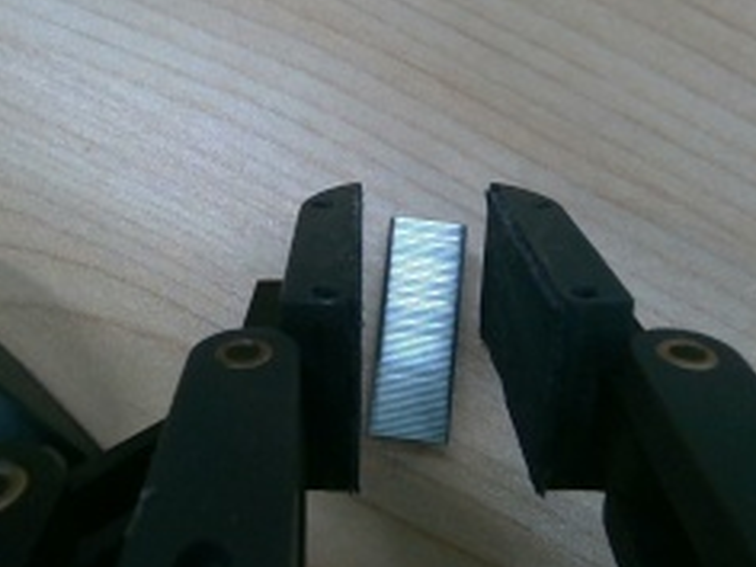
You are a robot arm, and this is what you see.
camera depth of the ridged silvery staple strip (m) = 0.110
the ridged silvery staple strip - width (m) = 0.011
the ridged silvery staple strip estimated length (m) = 0.033
